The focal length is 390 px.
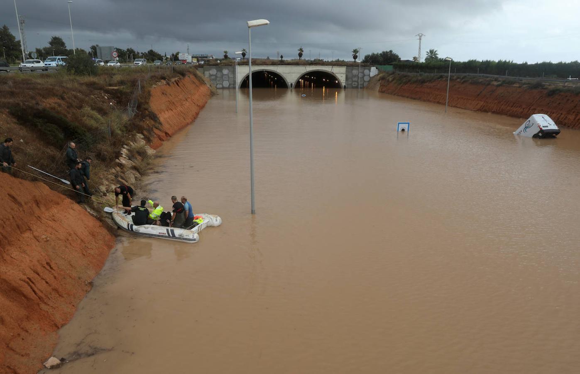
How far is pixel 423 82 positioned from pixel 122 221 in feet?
199

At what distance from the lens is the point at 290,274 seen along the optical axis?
10.7 meters

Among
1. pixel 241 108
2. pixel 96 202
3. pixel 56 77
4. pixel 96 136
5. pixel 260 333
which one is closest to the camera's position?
pixel 260 333

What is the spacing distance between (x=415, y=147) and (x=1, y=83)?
25.4 meters

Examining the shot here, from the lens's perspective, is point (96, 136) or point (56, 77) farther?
point (56, 77)

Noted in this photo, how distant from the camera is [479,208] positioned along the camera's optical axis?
15.4m

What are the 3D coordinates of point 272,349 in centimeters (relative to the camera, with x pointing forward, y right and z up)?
(801, -36, -331)

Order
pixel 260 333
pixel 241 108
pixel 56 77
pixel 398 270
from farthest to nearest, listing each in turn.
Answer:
pixel 241 108 → pixel 56 77 → pixel 398 270 → pixel 260 333

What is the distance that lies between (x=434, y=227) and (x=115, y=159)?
45.8 feet

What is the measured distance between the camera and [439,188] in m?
17.8

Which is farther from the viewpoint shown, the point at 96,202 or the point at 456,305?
the point at 96,202

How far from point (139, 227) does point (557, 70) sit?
176 ft

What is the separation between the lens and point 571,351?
313 inches

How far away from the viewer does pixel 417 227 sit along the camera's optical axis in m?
13.8

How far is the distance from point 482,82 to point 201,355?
5298 centimetres

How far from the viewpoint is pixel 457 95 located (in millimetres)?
53031

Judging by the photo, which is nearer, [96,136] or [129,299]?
[129,299]

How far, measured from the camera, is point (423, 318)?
8.93 metres

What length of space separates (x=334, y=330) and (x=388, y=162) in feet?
49.8

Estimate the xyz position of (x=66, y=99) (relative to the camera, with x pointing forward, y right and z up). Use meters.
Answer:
(21.08, -12.01, 4.68)

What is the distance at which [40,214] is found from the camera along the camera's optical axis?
10.4 metres

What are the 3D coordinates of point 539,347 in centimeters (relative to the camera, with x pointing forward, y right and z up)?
(810, 515, -331)

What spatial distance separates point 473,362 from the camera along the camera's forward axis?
766 centimetres
